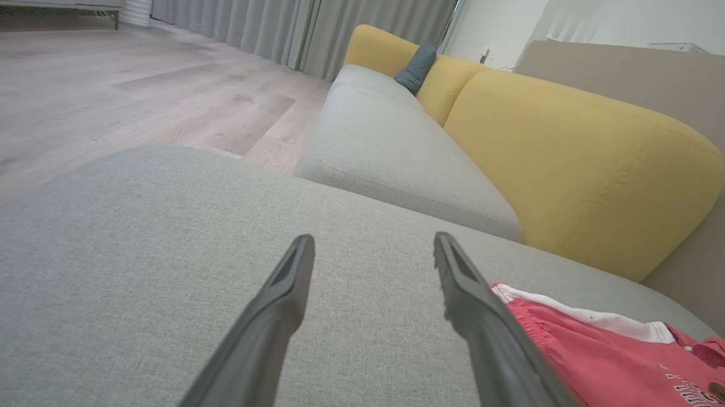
From the camera's point of view, which is nearer: the teal pillow located at (417, 67) or the garment located at (627, 364)?
Answer:
The garment
between the yellow backrest located at (583, 160) and the spot at (654, 364) which is further from camera
Answer:
The yellow backrest located at (583, 160)
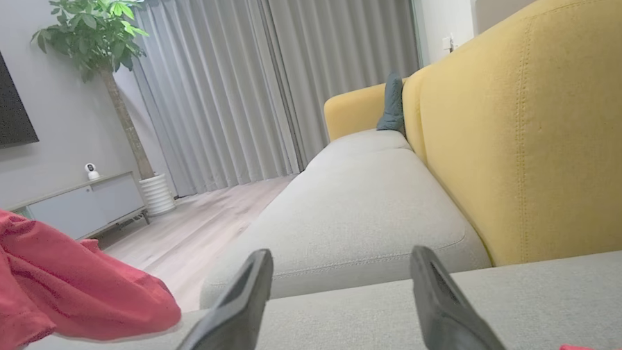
From the camera's point of view, which is nearer: the spot at (125, 192) or the spot at (155, 85)?
Answer:
The spot at (125, 192)
between the spot at (468, 101) and the potted plant located at (94, 31) which is further from camera
Answer:
The potted plant located at (94, 31)
